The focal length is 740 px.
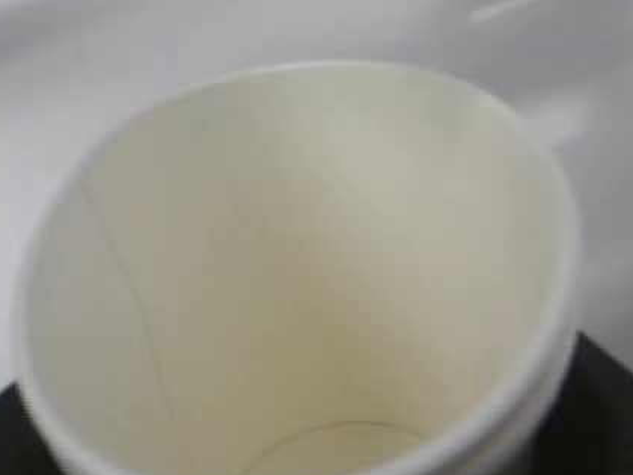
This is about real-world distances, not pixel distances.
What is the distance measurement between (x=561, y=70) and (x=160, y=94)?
0.175 meters

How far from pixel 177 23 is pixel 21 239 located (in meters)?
0.140

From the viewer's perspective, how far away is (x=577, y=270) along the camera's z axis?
207 mm

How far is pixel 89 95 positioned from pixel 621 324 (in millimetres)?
262

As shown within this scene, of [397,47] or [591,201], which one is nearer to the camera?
[591,201]

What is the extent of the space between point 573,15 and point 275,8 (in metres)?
0.142

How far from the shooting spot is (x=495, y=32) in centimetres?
28.6

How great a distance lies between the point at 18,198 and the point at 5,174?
0.023m

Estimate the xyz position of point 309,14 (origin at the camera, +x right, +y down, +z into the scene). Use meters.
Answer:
(-0.003, -0.104, 0.338)

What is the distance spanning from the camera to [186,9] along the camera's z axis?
1.242 feet

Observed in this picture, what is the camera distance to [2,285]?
0.282 meters

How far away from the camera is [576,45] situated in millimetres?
266

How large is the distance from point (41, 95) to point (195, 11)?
88 mm

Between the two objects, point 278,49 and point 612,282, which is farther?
point 278,49

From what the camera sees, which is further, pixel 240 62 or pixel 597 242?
pixel 240 62

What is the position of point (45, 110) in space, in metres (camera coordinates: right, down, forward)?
(-0.130, -0.061, 0.356)

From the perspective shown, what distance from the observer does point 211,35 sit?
35.3 cm

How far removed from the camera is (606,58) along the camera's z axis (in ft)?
0.845

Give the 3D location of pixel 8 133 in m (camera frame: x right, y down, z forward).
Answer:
(-0.147, -0.050, 0.353)

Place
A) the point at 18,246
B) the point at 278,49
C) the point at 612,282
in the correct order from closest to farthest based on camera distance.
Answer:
the point at 612,282 → the point at 18,246 → the point at 278,49

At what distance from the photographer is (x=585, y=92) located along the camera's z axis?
0.250 meters

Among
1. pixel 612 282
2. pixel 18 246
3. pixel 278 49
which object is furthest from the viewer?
pixel 278 49

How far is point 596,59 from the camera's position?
0.259 meters
